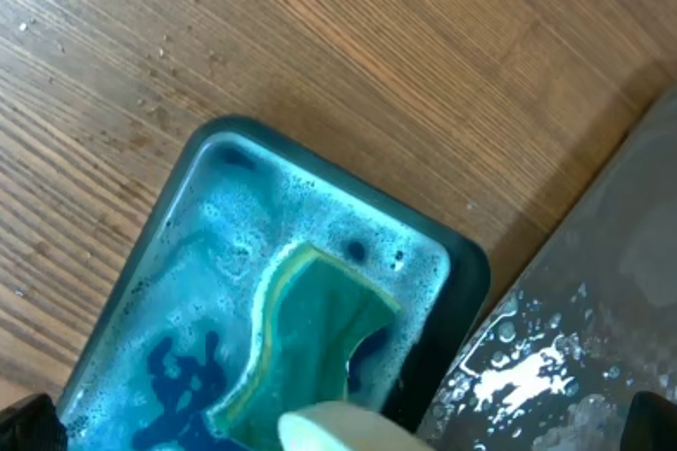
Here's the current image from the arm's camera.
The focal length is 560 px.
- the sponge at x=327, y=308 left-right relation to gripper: left
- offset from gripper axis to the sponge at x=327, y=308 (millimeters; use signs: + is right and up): -10, -118
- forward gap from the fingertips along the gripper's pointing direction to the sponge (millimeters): 207
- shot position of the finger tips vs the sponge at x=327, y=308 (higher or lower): lower
